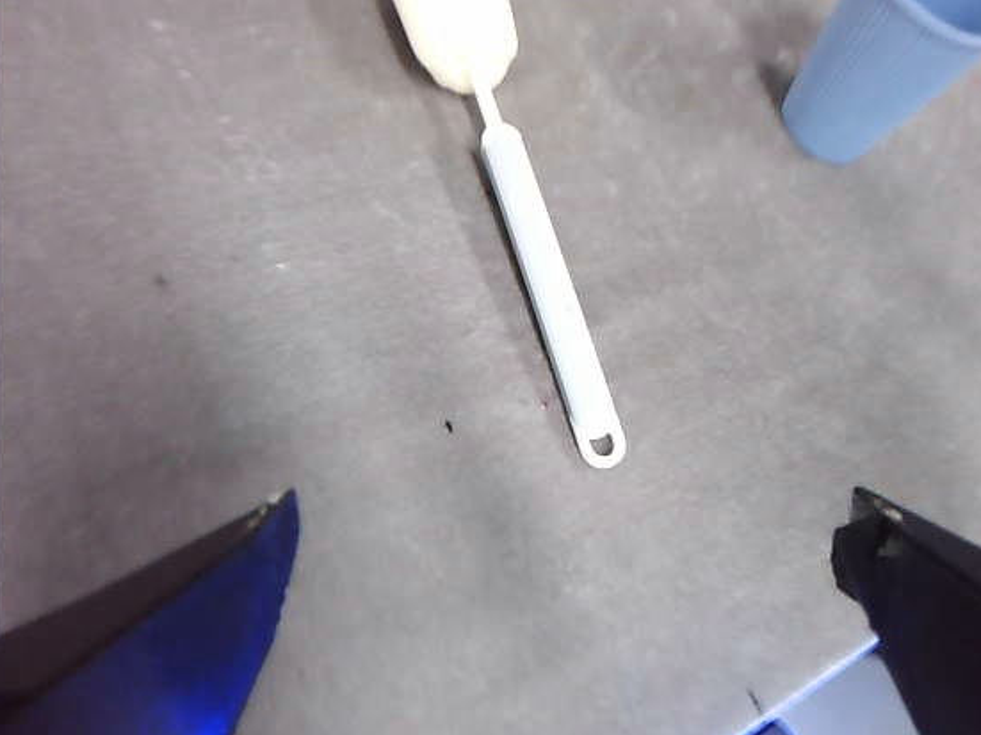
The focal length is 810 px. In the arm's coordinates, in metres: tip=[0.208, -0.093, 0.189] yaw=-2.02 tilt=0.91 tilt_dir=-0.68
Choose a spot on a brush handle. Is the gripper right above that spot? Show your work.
Brush handle: at (593, 420)
Going straight down, the gripper lands at: (429, 697)
Offset right in the picture ≈ 0.058 m
Offset up in the picture ≈ 0.107 m
Picture right, in the arm's axes = (cos(yaw), sin(yaw)) = (cos(-2.02), sin(-2.02)) = (-0.434, -0.901)
Picture up, in the arm's axes = (-sin(yaw), cos(yaw)) = (0.901, -0.434)
Move = offset right × picture right + offset up × picture up = 0.058 × (-0.434, -0.901) + 0.107 × (0.901, -0.434) = (0.071, -0.099) m
New position = tip + move = (0.208, -0.093) + (0.071, -0.099) = (0.279, -0.192) m
Length of the move = √(0.071² + (-0.099)²) = 0.122 m
Lined up (within 0.02 m)? 0.122 ≥ 0.02, so no
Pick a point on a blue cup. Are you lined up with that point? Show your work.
Blue cup: at (903, 29)
Going straight down, the gripper lands at: (429, 697)
Offset right in the picture ≈ 0.182 m
Offset up in the picture ≈ 0.279 m
Picture right, in the arm's axes = (cos(yaw), sin(yaw)) = (cos(-2.02), sin(-2.02)) = (-0.434, -0.901)
Picture up, in the arm's axes = (-sin(yaw), cos(yaw)) = (0.901, -0.434)
Move = offset right × picture right + offset up × picture up = 0.182 × (-0.434, -0.901) + 0.279 × (0.901, -0.434) = (0.172, -0.285) m
New position = tip + move = (0.208, -0.093) + (0.172, -0.285) = (0.380, -0.378) m
Length of the move = √(0.172² + (-0.285)²) = 0.333 m
Lined up (within 0.02 m)? 0.333 ≥ 0.02, so no
